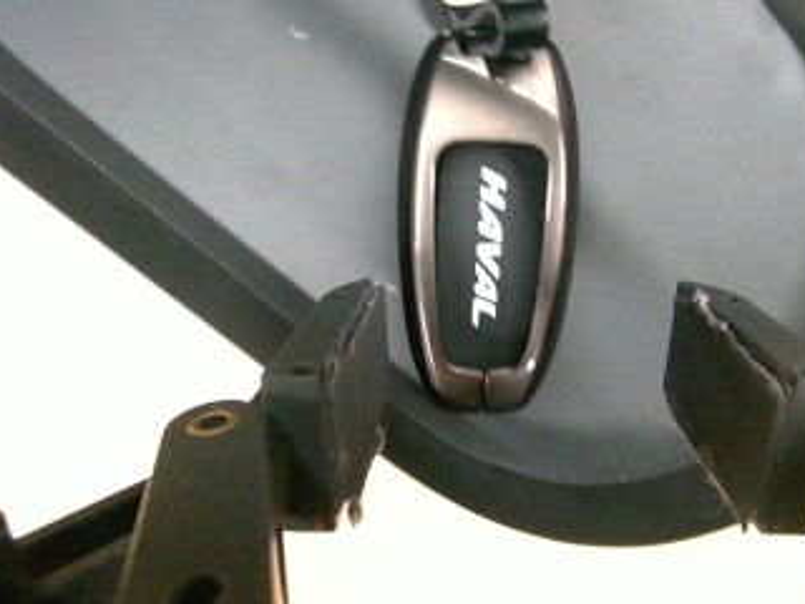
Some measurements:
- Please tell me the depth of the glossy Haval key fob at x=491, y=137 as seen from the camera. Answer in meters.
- Around 0.121 meters
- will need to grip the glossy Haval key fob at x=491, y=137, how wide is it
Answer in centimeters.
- Around 3.9 centimeters
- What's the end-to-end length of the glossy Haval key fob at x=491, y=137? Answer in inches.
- Around 3.2 inches
